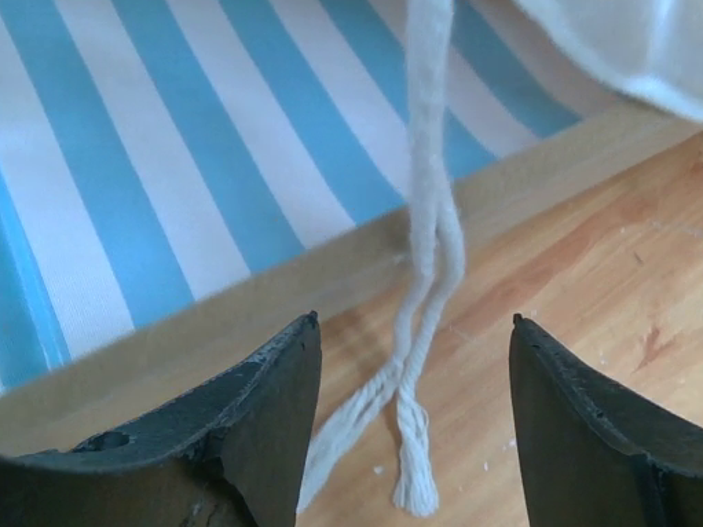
the spot at (187, 97) vs the spot at (186, 288), which is further away

spot at (187, 97)

camera to the spot at (556, 376) longer than camera to the spot at (241, 59)? Return a boolean.

False

Can you estimate how far the spot at (186, 288) is from the spot at (439, 235) in mm?

89

how far away is the spot at (556, 376) from the spot at (73, 37)
I need it in mm.

230

What's the range from the camera to the spot at (284, 189) in mm?

222

Camera-to-spot at (73, 37) range in mm?

243

Range to the spot at (439, 235) in mm?

167

